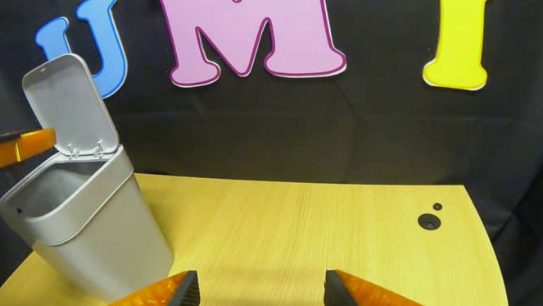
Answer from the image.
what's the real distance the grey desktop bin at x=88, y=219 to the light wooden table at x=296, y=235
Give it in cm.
~38.1 centimetres

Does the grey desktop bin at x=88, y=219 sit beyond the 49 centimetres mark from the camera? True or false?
false

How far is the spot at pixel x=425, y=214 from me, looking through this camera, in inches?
Somewhere near 19.4 inches.

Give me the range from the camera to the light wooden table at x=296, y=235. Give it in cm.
I'd estimate 50.0 centimetres.

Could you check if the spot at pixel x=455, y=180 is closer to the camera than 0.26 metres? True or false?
false

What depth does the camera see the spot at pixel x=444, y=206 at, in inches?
It's about 19.8 inches away.

